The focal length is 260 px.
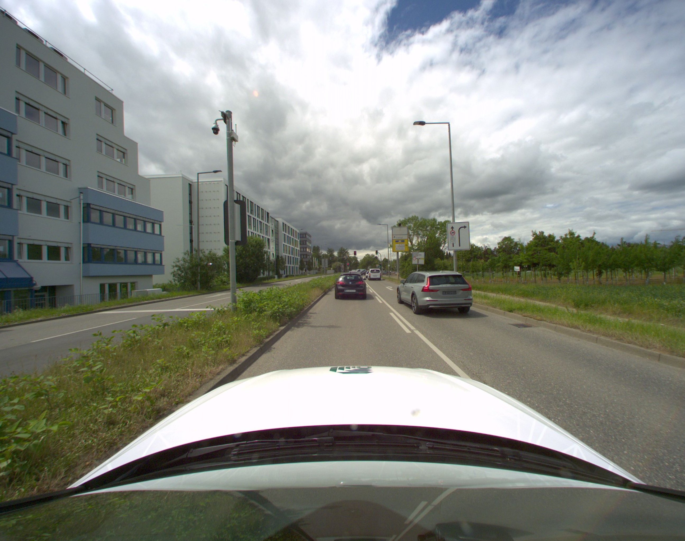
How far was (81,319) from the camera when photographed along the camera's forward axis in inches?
382

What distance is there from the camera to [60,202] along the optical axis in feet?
72.6

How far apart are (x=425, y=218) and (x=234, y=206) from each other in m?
48.2

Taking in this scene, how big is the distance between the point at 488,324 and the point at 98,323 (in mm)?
12406

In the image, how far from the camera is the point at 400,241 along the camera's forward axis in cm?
3590

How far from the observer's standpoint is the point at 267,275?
65.4 meters

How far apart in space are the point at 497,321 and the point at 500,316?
99 centimetres

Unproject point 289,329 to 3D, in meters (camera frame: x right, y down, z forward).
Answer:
(-1.51, 1.56, 6.67)

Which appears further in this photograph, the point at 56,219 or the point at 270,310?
the point at 56,219

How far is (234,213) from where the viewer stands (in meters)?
7.73

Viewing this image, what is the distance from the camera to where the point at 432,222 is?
162 feet

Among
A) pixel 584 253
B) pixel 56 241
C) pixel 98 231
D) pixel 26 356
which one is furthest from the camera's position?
pixel 584 253

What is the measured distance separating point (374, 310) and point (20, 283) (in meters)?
24.9

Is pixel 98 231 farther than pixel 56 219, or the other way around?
pixel 98 231

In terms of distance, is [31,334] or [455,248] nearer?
[31,334]

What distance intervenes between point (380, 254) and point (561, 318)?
53944mm

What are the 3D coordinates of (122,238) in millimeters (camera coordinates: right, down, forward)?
(-23476, -3121, 26751)

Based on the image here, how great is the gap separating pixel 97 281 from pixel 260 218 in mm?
41822

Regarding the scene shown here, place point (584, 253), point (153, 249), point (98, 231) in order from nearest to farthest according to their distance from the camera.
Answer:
point (98, 231) < point (584, 253) < point (153, 249)

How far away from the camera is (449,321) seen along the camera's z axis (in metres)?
7.33

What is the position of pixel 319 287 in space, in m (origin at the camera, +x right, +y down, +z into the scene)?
(-1.83, 1.17, 16.82)

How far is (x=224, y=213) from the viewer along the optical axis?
7.91 metres

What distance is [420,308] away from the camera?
8400 mm
